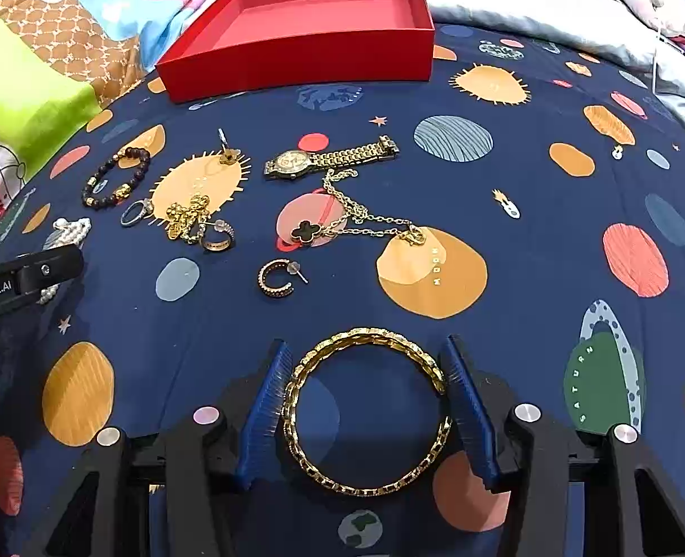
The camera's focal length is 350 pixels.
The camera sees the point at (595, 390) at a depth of 106 mm.
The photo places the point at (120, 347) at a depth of 139 mm.
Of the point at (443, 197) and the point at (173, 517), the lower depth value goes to the point at (173, 517).
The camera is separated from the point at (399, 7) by 329 mm.
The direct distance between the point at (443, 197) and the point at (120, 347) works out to 177 mm.
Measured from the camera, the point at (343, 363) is 128 mm away.
